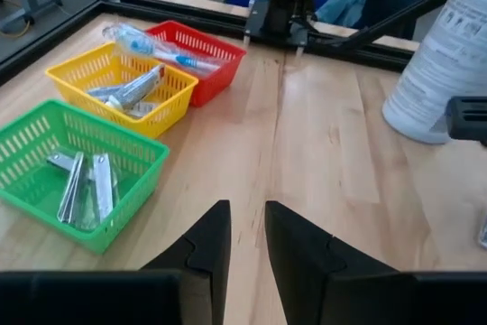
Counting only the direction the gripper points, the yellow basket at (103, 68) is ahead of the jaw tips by 33.0 centimeters.
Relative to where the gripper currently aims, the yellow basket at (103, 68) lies 17.8 centimeters left and 4.4 centimeters up.
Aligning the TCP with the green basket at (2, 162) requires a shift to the left.
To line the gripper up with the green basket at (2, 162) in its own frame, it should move 22.3 centimeters left and 3.7 centimeters down.
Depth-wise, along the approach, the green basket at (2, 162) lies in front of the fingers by 16.5 centimeters.
